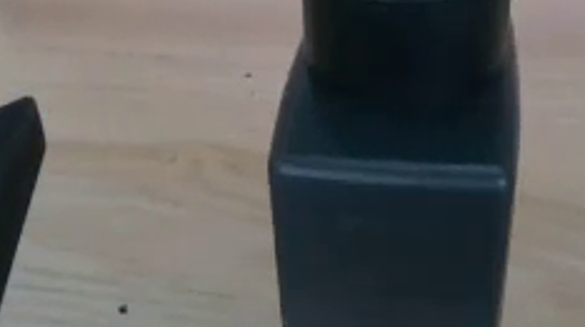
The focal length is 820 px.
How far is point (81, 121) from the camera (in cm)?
29.2
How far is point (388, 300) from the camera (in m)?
0.113
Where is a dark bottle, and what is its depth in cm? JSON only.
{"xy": [393, 156], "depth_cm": 10.2}
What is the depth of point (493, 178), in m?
0.099
